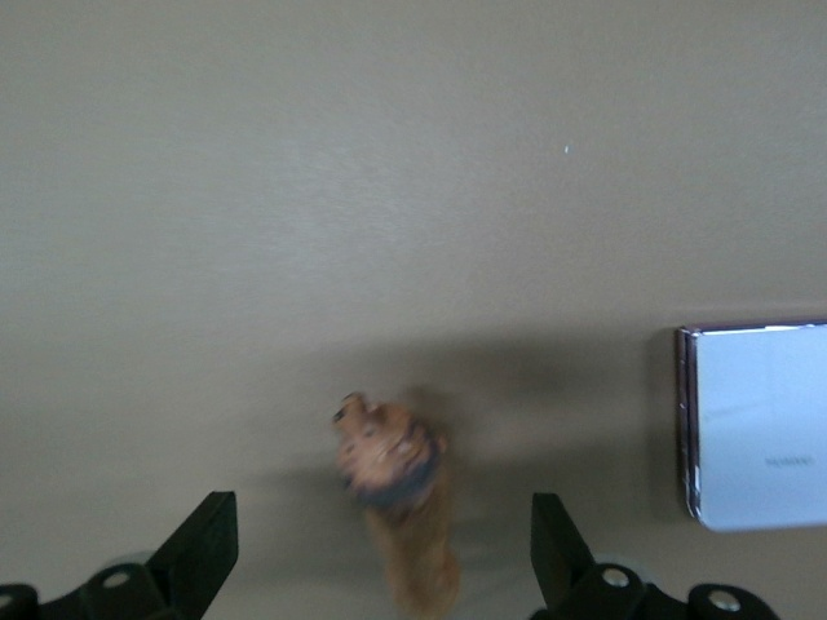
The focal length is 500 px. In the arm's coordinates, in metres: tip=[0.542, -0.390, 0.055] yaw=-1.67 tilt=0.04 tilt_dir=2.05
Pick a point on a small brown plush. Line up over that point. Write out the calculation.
Small brown plush: pixel (389, 459)
Going straight down, the gripper lands at: (388, 494)
Error right in the picture ≈ 0.001 m
Error up in the picture ≈ 0.012 m
Picture right, in the arm's axes = (cos(yaw), sin(yaw)) = (cos(-1.67), sin(-1.67)) = (-0.099, -0.995)
Picture up, in the arm's axes = (-sin(yaw), cos(yaw)) = (0.995, -0.099)
Move = error right * picture right + error up * picture up = 0.001 * (-0.099, -0.995) + 0.012 * (0.995, -0.099) = (0.012, -0.002) m
New position = tip + move = (0.542, -0.390) + (0.012, -0.002) = (0.554, -0.392) m
Distance to move = sqrt(0.012^2 + (-0.002)^2) = 0.012 m
Lined up to begin with (within 0.02 m)? 0.012 < 0.02, so yes
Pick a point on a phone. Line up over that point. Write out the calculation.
Phone: pixel (751, 380)
Going straight down, the gripper lands at: (388, 494)
Error right in the picture ≈ 0.149 m
Error up in the picture ≈ 0.028 m
Picture right, in the arm's axes = (cos(yaw), sin(yaw)) = (cos(-1.67), sin(-1.67)) = (-0.099, -0.995)
Picture up, in the arm's axes = (-sin(yaw), cos(yaw)) = (0.995, -0.099)
Move = error right * picture right + error up * picture up = 0.149 * (-0.099, -0.995) + 0.028 * (0.995, -0.099) = (0.013, -0.151) m
New position = tip + move = (0.542, -0.390) + (0.013, -0.151) = (0.555, -0.541) m
Distance to move = sqrt(0.013^2 + (-0.151)^2) = 0.152 m
Lined up to begin with (within 0.02 m)? 0.152 >= 0.02, so no
